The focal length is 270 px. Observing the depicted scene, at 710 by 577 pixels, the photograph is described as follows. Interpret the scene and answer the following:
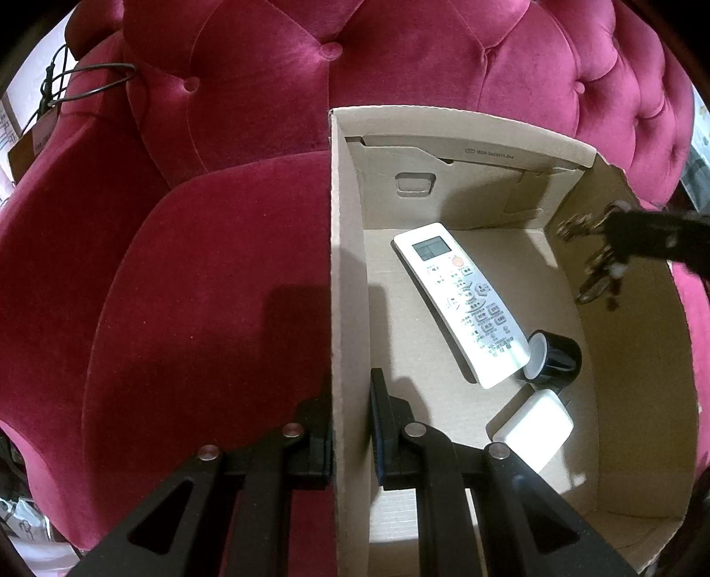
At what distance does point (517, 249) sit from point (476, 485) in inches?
8.60

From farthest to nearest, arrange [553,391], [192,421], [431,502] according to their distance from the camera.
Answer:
[192,421]
[553,391]
[431,502]

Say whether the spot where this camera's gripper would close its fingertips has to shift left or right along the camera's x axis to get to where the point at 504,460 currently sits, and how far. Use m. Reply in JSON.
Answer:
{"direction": "right", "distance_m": 0.044}

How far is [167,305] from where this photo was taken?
0.698ft

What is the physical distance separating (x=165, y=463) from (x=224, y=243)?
0.205 metres

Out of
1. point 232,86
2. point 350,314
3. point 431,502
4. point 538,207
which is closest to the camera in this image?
point 431,502

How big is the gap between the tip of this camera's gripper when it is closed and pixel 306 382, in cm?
5.6

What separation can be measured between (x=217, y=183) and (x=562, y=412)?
1.370 ft

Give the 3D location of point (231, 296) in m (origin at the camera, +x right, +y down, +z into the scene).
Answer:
(-0.097, -0.008, 0.212)

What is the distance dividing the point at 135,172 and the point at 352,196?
1.139ft

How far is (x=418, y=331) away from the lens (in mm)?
191

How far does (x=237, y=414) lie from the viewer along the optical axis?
0.168 metres

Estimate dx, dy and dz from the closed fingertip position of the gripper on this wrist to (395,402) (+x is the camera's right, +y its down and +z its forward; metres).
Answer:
(0.018, 0.001, -0.033)

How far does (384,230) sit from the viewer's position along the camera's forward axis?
227 mm

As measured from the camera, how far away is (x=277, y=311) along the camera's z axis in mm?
203

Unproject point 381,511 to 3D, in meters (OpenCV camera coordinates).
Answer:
(0.021, 0.132, 0.138)

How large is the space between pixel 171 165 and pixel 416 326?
0.397 metres

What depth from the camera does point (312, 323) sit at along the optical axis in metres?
0.196

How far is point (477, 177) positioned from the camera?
0.172m

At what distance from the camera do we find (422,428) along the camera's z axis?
0.258 feet

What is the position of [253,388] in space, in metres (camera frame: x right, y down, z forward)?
(-0.066, 0.057, 0.176)

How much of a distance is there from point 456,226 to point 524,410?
6.31 inches

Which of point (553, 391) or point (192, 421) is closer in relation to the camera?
point (553, 391)

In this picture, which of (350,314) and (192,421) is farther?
(192,421)

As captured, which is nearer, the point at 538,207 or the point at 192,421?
the point at 192,421

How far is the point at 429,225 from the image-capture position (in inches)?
8.38

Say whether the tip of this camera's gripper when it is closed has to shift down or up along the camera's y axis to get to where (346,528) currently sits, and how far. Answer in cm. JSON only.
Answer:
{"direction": "down", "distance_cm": 2.9}
